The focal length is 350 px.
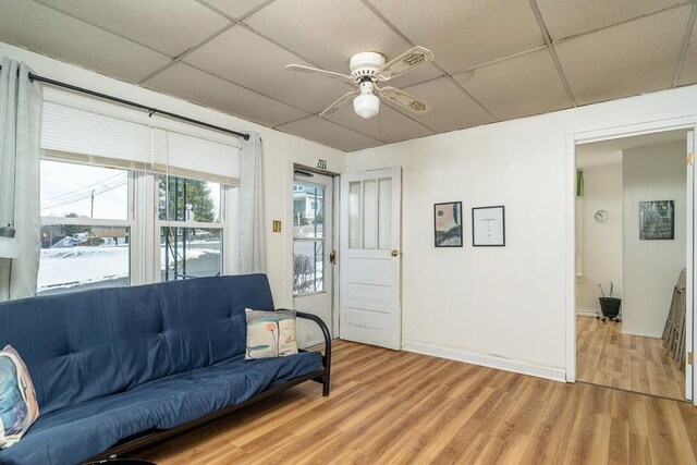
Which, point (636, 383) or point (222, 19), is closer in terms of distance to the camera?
point (222, 19)

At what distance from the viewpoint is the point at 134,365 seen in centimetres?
227

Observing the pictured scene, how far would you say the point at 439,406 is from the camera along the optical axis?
9.01ft

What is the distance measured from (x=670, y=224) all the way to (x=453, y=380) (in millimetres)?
3688

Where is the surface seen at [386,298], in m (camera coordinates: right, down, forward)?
(0.46, 0.81, 4.31)

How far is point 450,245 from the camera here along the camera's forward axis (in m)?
3.91

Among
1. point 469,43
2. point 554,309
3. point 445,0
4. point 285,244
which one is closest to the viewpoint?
point 445,0

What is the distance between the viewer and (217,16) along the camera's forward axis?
76.4 inches

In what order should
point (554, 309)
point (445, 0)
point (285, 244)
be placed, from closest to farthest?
1. point (445, 0)
2. point (554, 309)
3. point (285, 244)

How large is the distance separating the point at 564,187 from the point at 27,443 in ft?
13.1

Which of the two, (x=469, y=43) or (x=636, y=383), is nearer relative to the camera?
(x=469, y=43)

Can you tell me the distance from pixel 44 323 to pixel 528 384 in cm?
364

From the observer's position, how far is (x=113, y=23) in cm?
199

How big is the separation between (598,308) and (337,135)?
17.4ft

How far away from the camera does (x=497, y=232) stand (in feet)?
11.8

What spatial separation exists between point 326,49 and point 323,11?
358 millimetres

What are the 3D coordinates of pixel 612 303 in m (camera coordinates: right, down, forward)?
(4.15, 1.11, 5.55)

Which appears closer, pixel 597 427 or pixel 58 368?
pixel 58 368

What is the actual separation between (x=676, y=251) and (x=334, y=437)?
4.87m

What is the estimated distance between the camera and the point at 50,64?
237 cm

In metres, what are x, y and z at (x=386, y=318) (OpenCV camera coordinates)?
(0.46, 1.05, 4.30)

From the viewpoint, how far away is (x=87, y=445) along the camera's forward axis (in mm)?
1615

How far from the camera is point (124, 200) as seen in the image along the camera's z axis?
279 cm
